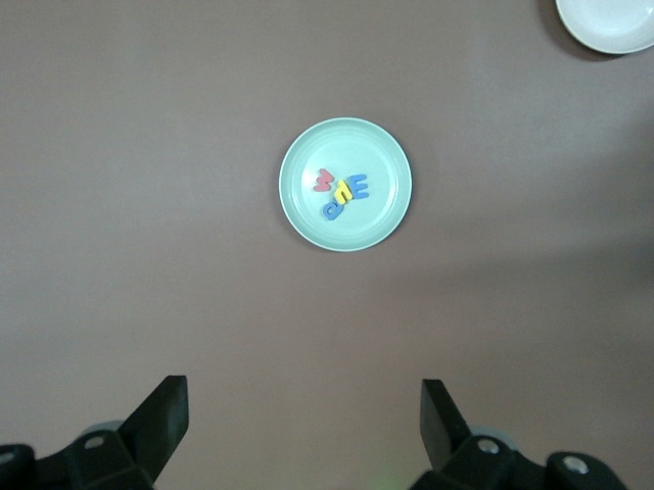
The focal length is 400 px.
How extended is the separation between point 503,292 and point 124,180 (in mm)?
635

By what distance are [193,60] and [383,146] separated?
0.32 metres

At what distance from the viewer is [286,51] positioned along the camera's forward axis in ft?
1.95

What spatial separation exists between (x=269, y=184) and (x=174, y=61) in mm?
233

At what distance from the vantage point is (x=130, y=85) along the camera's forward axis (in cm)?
60.4

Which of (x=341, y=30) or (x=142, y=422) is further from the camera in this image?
(x=341, y=30)

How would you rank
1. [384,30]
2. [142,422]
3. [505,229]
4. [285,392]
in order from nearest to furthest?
1. [142,422]
2. [384,30]
3. [505,229]
4. [285,392]

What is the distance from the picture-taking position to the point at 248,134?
2.008 feet

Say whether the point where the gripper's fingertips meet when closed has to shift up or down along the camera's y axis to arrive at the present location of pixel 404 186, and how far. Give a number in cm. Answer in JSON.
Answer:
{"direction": "up", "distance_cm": 15.8}

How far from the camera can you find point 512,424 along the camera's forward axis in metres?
0.68

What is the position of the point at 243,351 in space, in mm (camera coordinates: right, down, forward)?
(-145, 172, 664)

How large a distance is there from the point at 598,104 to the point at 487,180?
0.20 m

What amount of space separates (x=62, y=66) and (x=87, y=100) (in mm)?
60

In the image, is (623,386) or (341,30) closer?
(341,30)

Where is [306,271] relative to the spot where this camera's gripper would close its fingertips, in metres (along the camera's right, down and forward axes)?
(-0.029, -0.027, 0.478)

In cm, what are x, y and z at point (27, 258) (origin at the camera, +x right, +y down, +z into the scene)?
(-49.9, 1.6, 64.5)

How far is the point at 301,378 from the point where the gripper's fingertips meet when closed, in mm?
530

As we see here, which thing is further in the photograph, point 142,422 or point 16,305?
point 16,305

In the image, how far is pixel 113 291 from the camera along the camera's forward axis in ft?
2.14

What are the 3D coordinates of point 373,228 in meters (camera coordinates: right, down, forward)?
(0.067, -0.033, 0.617)

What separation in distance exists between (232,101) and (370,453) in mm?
629

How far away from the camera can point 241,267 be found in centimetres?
64.3

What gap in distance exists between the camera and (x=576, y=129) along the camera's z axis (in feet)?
1.98

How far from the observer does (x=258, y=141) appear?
613 mm

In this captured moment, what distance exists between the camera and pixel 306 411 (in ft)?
2.23

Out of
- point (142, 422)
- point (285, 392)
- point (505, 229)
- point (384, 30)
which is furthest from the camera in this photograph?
point (285, 392)

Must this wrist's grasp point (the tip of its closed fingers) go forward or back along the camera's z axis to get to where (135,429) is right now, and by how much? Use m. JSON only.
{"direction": "back", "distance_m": 0.049}
